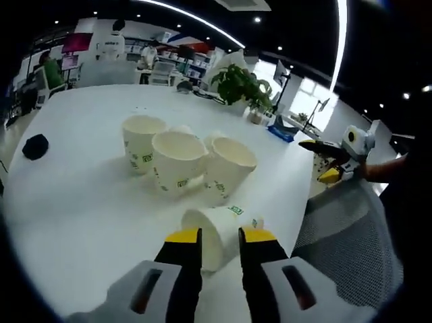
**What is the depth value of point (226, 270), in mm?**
145

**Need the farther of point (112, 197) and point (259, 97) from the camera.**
point (259, 97)

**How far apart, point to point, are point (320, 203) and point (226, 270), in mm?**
318

